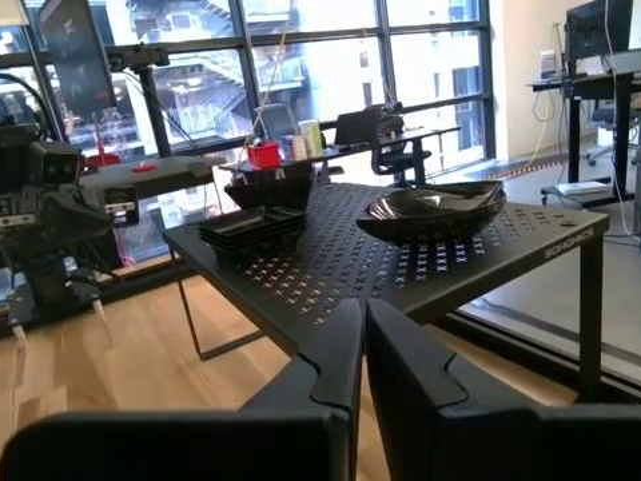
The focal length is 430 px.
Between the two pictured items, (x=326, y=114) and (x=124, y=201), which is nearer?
(x=124, y=201)

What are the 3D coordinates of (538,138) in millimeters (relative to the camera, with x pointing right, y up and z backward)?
(2244, 1050, -4401)

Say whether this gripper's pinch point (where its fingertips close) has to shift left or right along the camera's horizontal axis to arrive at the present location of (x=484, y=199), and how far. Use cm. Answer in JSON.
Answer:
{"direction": "right", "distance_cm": 9.4}

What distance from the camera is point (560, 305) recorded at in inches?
81.25

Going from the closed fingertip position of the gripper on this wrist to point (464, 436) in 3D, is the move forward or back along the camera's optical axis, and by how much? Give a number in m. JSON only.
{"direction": "back", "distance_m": 0.060}

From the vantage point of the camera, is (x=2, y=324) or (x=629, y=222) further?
(x=629, y=222)

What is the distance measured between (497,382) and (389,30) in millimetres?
4319

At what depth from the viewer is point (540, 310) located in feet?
6.694

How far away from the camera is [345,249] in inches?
11.88

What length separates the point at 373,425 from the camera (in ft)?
1.151

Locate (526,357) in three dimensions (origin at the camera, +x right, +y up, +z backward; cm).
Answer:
(19.0, -10.8, -39.5)

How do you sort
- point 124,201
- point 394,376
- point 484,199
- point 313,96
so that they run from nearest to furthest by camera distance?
point 394,376 < point 484,199 < point 124,201 < point 313,96

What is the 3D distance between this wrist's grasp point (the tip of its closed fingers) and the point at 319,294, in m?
0.126

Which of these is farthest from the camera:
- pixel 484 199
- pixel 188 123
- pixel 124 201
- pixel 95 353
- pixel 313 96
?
pixel 313 96

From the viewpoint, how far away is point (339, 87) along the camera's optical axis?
3.830 metres

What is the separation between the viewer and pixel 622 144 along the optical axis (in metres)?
2.780

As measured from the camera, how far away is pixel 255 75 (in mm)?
3506

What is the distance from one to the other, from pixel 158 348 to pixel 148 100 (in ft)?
4.038

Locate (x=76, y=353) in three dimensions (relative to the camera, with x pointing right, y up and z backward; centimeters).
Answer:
(-30.8, -14.3, -54.7)

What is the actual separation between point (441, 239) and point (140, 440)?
0.248 metres

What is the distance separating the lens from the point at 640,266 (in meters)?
2.334

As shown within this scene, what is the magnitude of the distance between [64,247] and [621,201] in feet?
10.828

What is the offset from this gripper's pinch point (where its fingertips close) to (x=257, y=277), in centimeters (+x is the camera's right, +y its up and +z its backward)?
(-5.2, -0.4, -16.5)

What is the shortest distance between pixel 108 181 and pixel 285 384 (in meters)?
1.202

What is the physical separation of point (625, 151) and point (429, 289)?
3.280 m

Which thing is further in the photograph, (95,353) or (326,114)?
(326,114)

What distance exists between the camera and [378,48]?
3.908 metres
